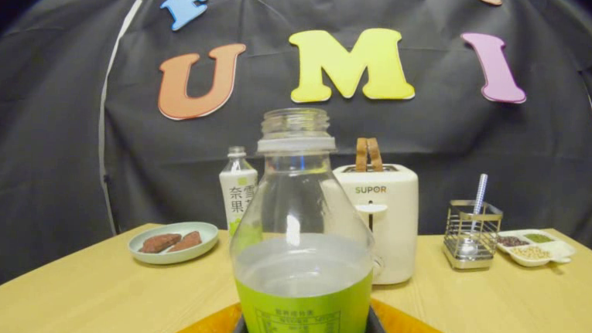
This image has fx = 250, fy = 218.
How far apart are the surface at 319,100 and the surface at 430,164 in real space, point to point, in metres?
roughly 0.340 meters
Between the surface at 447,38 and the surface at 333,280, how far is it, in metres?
roughly 0.797 meters
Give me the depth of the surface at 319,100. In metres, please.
roughly 0.634 meters
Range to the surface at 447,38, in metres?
roughly 0.534 meters
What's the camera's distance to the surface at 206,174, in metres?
roughly 0.695 meters
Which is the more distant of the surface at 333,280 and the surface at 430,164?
the surface at 430,164
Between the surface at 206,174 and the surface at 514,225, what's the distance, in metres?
roughly 0.909 meters
